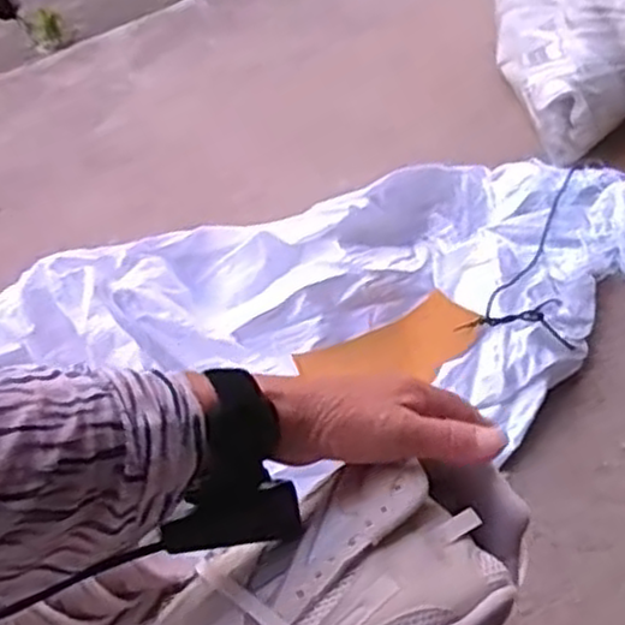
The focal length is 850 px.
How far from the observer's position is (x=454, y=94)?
4.293ft

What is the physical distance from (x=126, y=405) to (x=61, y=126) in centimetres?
105.5

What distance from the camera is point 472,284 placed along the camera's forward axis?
1049mm

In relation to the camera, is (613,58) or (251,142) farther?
(251,142)

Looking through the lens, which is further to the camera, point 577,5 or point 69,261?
point 577,5

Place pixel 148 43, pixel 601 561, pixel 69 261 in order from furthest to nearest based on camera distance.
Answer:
pixel 148 43, pixel 69 261, pixel 601 561

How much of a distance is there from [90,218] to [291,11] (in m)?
0.542

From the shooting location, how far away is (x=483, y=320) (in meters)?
0.969

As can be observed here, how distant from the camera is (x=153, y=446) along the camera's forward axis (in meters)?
0.380

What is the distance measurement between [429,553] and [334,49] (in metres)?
1.150

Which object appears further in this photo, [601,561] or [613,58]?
[613,58]

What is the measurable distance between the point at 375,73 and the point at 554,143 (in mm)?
315

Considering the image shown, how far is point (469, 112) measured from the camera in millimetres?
1294

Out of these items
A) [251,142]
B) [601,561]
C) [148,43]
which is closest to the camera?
[601,561]

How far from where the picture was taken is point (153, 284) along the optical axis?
106.0cm

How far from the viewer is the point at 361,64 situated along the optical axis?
1386mm

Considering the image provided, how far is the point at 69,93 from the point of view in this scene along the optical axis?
139.0 cm

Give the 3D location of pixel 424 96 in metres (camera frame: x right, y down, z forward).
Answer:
(0.172, -0.323, 1.305)

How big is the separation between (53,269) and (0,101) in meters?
0.479

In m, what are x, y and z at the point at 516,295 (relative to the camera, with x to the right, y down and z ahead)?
(0.247, -0.021, 1.015)

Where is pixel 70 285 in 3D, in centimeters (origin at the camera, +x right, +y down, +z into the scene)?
(-27.6, -2.8, 101.8)

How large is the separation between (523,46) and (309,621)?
3.543 feet

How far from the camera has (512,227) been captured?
1.116m
